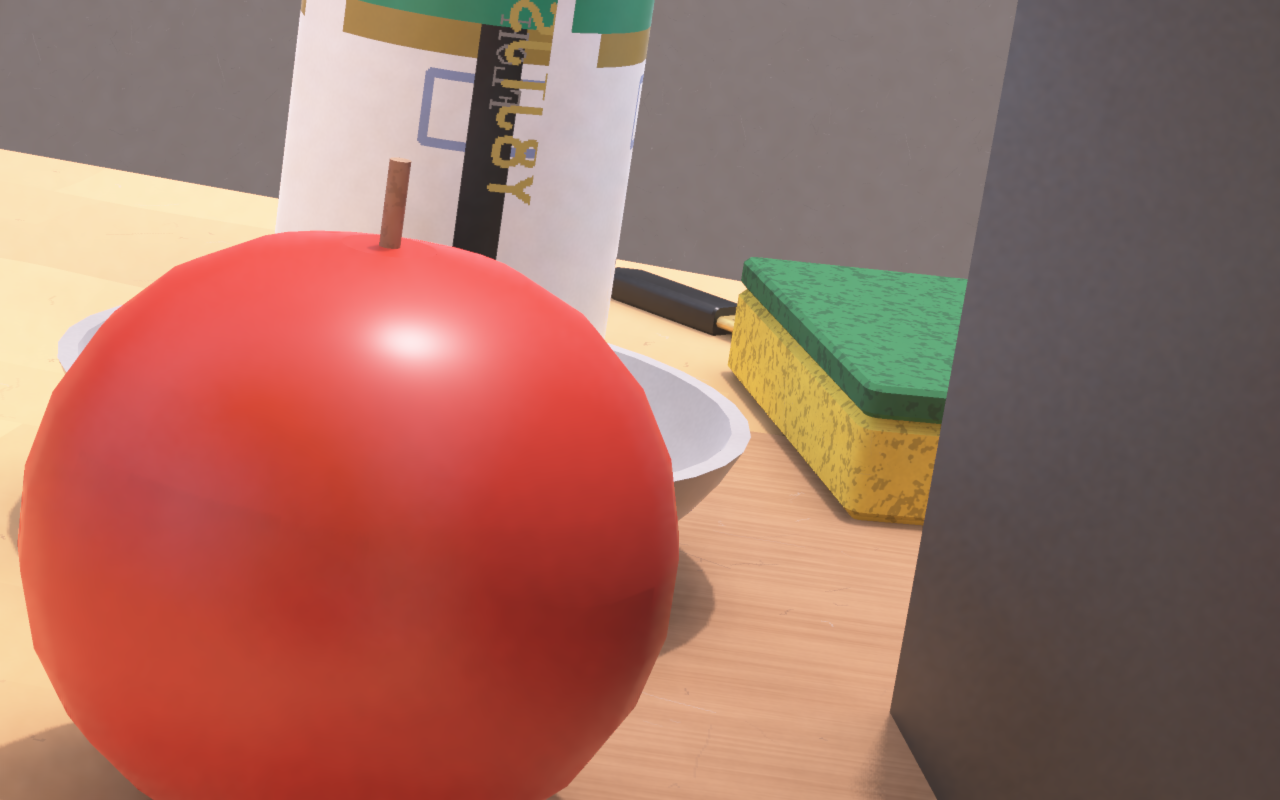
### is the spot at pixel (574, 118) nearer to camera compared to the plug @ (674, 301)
Yep.

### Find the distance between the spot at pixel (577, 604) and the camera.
12.1 inches.

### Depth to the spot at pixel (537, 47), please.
20.6 inches.

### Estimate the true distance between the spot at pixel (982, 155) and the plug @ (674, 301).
91.5 inches.

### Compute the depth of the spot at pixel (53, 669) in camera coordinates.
12.5 inches.

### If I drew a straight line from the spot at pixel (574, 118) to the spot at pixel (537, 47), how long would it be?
0.6 inches.

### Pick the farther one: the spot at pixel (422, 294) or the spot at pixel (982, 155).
The spot at pixel (982, 155).

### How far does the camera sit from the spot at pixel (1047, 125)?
14.2 inches.

